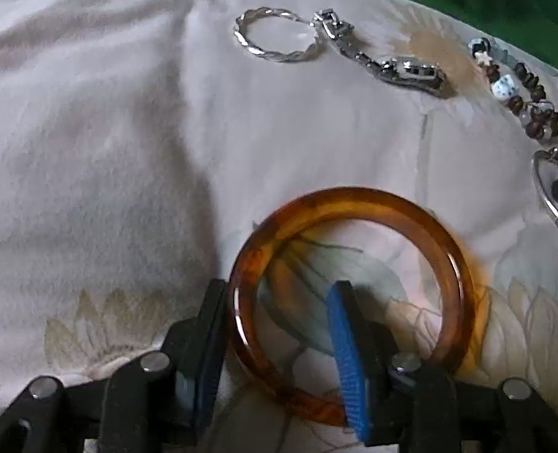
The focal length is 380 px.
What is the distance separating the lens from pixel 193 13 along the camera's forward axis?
147mm

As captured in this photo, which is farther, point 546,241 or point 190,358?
point 546,241

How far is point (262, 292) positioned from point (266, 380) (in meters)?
0.03

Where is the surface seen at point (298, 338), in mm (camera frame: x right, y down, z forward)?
(5, 31, 101)

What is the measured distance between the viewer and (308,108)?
132mm

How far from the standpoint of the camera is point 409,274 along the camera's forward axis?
112 mm

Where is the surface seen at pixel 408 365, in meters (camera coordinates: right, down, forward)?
(0.028, 0.031, 0.077)

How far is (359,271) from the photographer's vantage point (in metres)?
0.11

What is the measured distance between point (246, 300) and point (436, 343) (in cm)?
5.9

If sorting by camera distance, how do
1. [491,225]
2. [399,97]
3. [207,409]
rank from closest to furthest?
1. [207,409]
2. [491,225]
3. [399,97]

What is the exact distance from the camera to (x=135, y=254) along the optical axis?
98mm

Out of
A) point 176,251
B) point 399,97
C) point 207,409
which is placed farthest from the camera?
point 399,97

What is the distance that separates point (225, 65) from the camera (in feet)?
0.44

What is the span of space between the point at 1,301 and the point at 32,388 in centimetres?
3.2

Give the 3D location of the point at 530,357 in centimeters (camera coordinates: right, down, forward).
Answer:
(8.3, 4.6, 10.1)

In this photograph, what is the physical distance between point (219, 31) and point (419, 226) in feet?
0.37

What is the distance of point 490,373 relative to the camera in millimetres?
99

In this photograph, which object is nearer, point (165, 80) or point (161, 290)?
point (161, 290)

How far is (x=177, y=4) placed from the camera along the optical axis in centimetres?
14.8

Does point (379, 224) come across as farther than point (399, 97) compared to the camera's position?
No

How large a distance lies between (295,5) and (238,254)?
0.437 ft

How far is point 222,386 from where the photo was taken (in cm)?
9.1

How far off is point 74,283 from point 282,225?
6.1 centimetres
